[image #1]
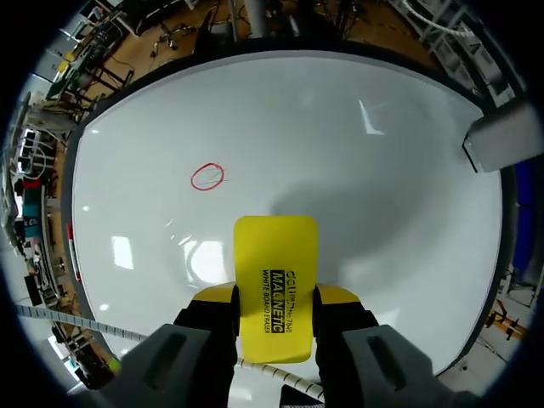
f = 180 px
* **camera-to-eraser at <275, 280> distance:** 9.6 cm
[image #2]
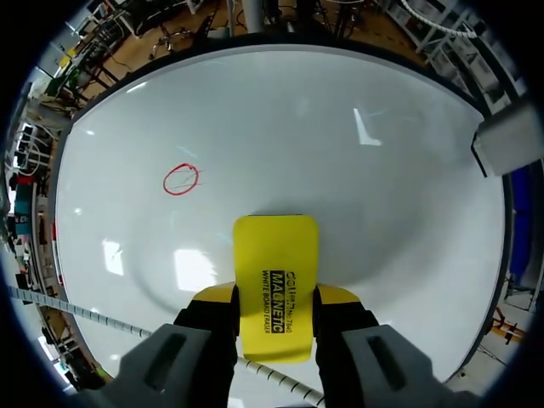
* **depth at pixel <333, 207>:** 12.6 cm
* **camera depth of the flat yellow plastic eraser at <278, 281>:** 9.5 cm
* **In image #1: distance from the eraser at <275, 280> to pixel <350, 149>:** 13.1 cm
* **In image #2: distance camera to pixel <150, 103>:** 13.9 cm
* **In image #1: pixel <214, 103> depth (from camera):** 16.1 cm
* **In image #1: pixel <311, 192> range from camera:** 15.4 cm
